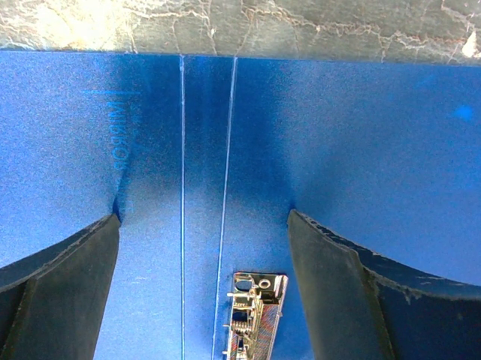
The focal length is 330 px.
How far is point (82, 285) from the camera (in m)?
0.105
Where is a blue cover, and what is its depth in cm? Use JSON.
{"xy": [31, 135], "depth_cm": 13.1}
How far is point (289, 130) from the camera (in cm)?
13.1
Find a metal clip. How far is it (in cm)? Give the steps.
Position in the image: (258, 294)
Edges: (230, 315), (278, 319)
Size in the image = √((278 − 230)² + (319 − 315)²) = 48 px
Real size ≈ 2.7 cm
Distance = focal length × real size / size in the image = 330 × 2.7 / 48 = 18.6 cm
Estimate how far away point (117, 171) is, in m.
0.139
